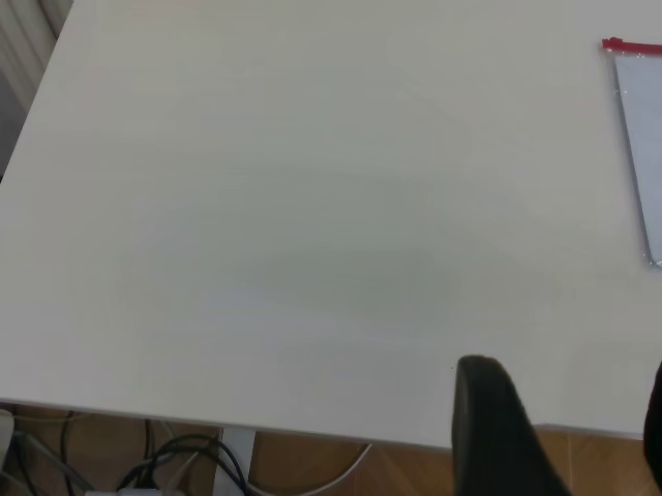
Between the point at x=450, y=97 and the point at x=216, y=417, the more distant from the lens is the point at x=450, y=97.
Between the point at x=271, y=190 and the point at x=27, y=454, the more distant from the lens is the point at x=27, y=454.
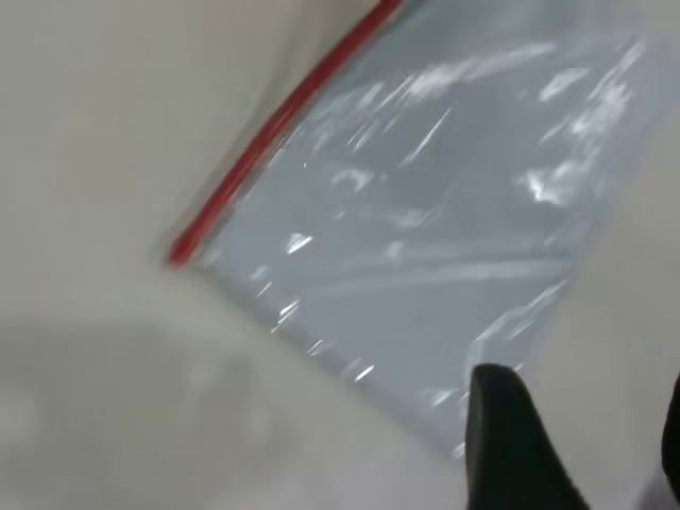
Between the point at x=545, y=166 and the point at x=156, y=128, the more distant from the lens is the point at x=545, y=166.
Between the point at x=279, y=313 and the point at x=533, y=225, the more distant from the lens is the point at x=533, y=225.
